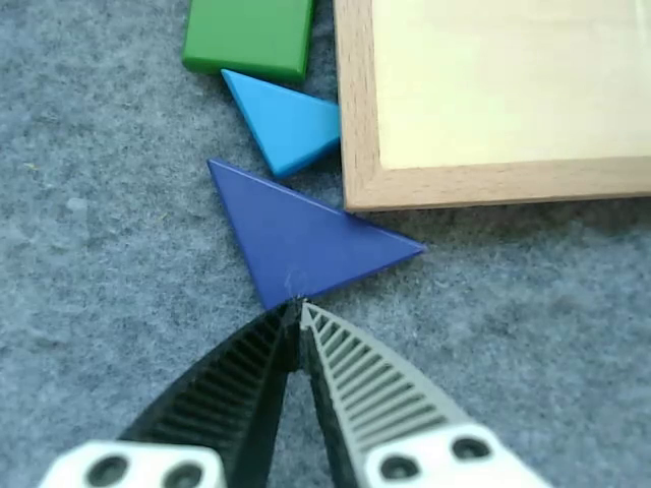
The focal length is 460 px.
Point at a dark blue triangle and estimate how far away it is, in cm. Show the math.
Pixel: (300, 239)
Edges: (273, 307), (318, 200)
Apparent size = √((318 - 273)² + (307 - 200)²) = 116 px
Real size ≈ 3.1 cm
Depth = focal length × real size / apparent size = 460 × 3.1 / 116 = 12.3 cm
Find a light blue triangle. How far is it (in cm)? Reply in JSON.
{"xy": [290, 127], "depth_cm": 12.7}
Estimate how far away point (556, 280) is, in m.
0.128
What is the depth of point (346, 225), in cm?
12.3
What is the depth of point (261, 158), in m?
0.135
